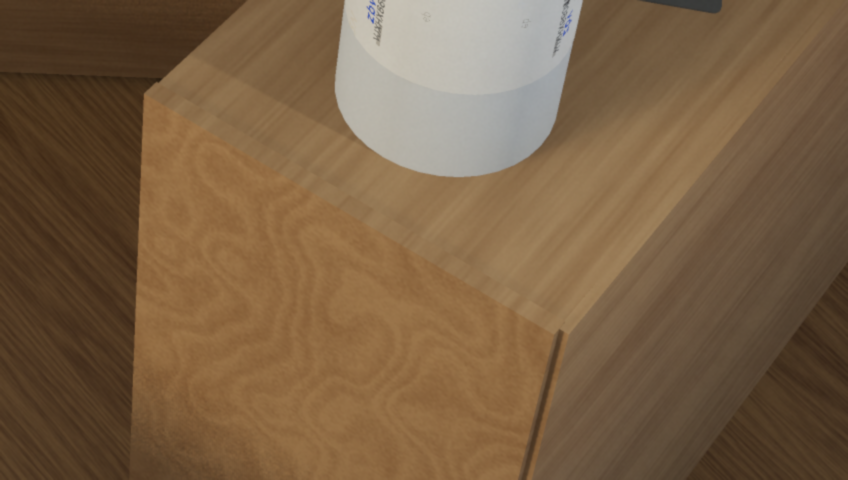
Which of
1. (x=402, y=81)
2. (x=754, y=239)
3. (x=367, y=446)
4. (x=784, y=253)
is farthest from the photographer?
(x=784, y=253)

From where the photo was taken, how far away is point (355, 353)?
0.859m

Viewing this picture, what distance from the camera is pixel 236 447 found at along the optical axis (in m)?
0.945

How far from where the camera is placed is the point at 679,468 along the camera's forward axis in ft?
3.647

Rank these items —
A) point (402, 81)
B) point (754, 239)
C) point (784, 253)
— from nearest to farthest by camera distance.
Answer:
1. point (402, 81)
2. point (754, 239)
3. point (784, 253)

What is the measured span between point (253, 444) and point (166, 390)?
0.041m

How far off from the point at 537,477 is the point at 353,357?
2.96 inches

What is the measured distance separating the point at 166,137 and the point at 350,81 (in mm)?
68

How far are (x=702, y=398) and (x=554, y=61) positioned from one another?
303 mm

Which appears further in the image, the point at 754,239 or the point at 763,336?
the point at 763,336

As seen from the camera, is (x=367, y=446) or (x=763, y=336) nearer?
(x=367, y=446)

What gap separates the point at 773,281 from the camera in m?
1.076

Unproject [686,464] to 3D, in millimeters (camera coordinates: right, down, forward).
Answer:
(117, 100, 1123)

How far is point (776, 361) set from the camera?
3.912 ft

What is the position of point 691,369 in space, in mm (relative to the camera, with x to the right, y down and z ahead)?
(108, 52, 1012)

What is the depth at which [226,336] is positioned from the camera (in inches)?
35.42

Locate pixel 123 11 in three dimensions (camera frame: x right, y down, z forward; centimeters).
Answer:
(-14.6, -11.1, 122.2)

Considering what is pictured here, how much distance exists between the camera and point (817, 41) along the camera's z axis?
896 mm

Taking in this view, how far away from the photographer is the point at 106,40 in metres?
1.237

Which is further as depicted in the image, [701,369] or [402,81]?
[701,369]

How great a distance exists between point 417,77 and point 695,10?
0.460 ft

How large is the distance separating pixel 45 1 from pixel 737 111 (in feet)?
1.519

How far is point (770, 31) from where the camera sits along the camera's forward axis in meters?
0.887
